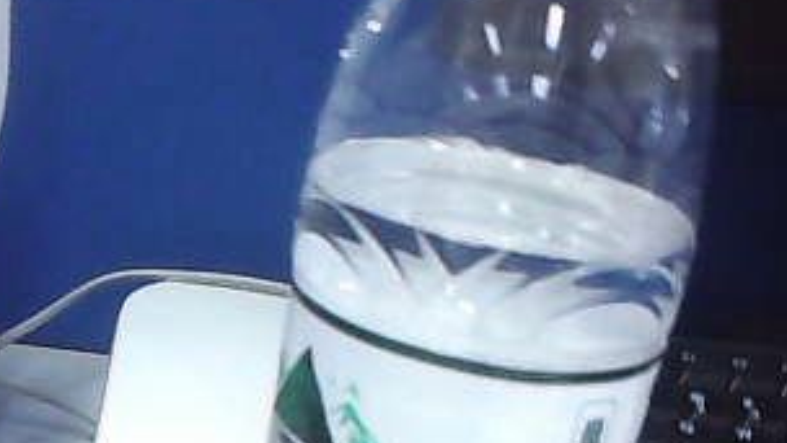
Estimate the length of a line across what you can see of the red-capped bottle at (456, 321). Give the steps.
Real size ≈ 5.6 cm
Endpoints: (296, 298), (660, 352)
Apparent size = √((660 - 296)² + (352 - 298)²) = 368 px
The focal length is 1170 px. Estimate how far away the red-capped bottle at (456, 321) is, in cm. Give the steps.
Distance = focal length × real size / apparent size = 1170 × 5.6 / 368 = 17.8 cm
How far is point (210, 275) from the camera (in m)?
0.52
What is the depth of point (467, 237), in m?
0.17
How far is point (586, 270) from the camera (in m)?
0.17
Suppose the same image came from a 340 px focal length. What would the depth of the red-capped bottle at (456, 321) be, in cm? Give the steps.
Distance = focal length × real size / apparent size = 340 × 5.6 / 368 = 5.2 cm
